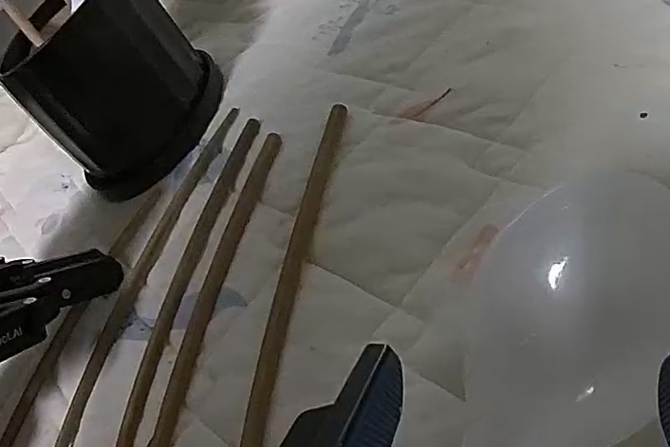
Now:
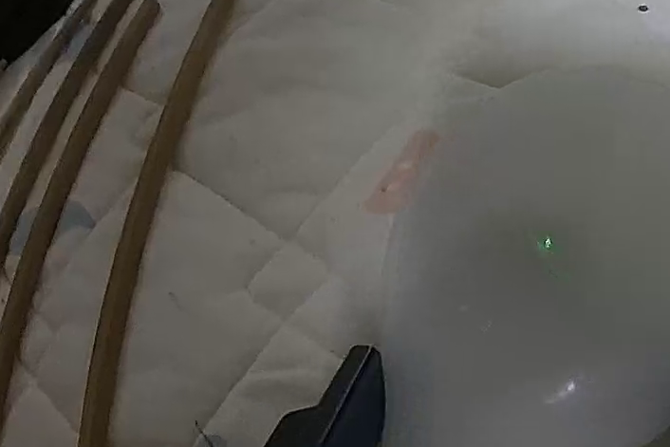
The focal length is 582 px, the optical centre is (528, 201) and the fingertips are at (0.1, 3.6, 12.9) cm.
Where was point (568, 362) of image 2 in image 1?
[589, 371]
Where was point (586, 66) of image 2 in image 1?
[602, 166]
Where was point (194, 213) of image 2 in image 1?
[327, 290]
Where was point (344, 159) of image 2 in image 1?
[433, 248]
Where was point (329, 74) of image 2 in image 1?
[419, 187]
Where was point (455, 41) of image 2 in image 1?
[507, 155]
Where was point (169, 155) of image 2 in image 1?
[303, 251]
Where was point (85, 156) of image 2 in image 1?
[234, 254]
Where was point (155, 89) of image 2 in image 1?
[286, 204]
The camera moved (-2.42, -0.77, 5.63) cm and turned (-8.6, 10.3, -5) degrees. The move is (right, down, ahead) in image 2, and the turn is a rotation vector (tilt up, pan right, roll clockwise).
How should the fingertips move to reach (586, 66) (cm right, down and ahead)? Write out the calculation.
Match in image 1: (602, 166)
Lens distortion: small
With the camera's turn undone = (602, 166) rotated by (8.6, -10.3, 5) degrees = (504, 79)
Parallax in x = 504 − 586 = -82 px
Pixels from centre = 504 − 528 = -24 px
Depth = (focal length × move right − pixels from centre × move ahead) ÷ parallax = (582 × (-2.42) − (-24) × 5.63) ÷ (-82) = (-1408.44 − (-135.12)) ÷ (-82) = -1273.32 ÷ (-82) = 15.5 cm
Right of the camera = (x − centre x) × depth ÷ focal length = (586 − 528) × 15.5 ÷ 582 = 1.5 cm
Down from the camera = (y − centre y) × depth ÷ focal length = (66 − 201) × 15.5 ÷ 582 = -3.6 cm
From the fingertips = (right, down, depth) − fingertips = (1.5, -3.6, 15.5) − (0.1, 3.6, 12.9) = (1.4, -7.2, 2.6) cm
Between the fingers? no
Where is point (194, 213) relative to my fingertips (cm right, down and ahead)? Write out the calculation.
Match in image 1: (327, 290)
Lens distortion: too large to triangulate
Estimated depth ≈ 14.0 cm
Right of the camera ≈ -9.1 cm
Down from the camera ≈ 0.3 cm
From the fingertips = (right, down, depth) − fingertips = (-9.1, 0.3, 14.0) − (0.1, 3.6, 12.9) = (-9.2, -3.3, 1.1) cm
Between the fingers? no
